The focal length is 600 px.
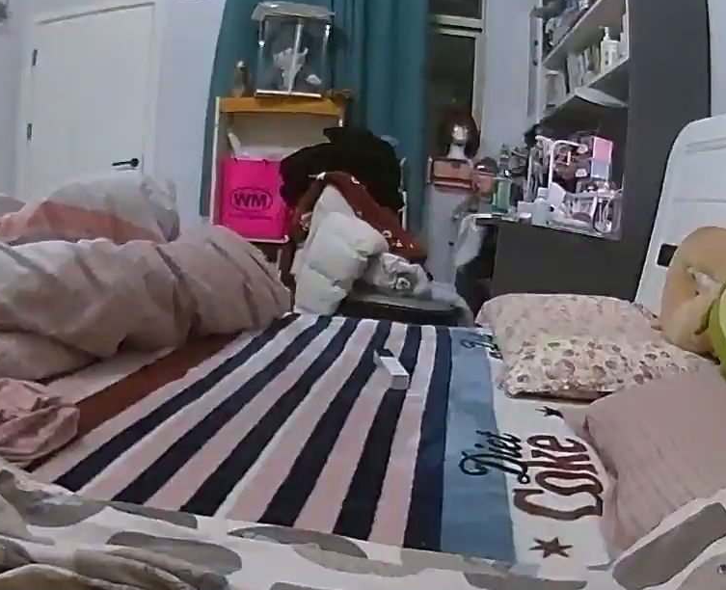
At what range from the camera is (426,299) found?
209.5cm

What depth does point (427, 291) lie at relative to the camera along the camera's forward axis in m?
2.115

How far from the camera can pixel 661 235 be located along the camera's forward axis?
4.573ft

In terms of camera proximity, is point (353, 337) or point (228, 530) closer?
point (228, 530)

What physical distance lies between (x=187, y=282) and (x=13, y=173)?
9.814ft

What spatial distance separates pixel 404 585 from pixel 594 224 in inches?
55.24

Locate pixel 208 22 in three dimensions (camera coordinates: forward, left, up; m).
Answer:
(3.020, 0.793, 1.571)

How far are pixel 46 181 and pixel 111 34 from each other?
98.1 cm

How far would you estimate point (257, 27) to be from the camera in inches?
113.80

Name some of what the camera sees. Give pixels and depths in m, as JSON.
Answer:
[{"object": "pillow", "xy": [679, 427], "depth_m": 0.579}]

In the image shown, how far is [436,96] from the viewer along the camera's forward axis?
306.5 cm

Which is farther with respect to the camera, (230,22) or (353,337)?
(230,22)

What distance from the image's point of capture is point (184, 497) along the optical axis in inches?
20.01

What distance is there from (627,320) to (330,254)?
1.098 meters

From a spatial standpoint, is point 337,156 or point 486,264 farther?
point 337,156

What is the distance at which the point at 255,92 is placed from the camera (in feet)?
9.282

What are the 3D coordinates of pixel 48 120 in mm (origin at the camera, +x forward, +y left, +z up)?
(3167, 1834, 1161)

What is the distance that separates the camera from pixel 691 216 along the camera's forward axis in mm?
1241
